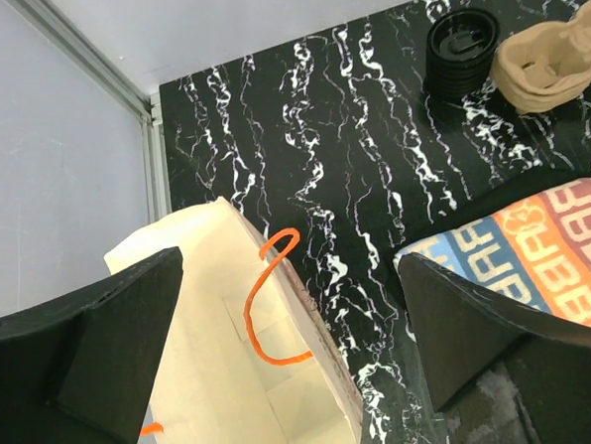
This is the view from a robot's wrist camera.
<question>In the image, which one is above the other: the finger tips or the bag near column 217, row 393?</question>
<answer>The finger tips.</answer>
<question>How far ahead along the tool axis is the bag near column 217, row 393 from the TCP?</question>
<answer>Approx. 27 mm.</answer>
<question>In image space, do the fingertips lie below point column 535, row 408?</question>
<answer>No.</answer>
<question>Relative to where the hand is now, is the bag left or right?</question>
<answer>Left.</answer>
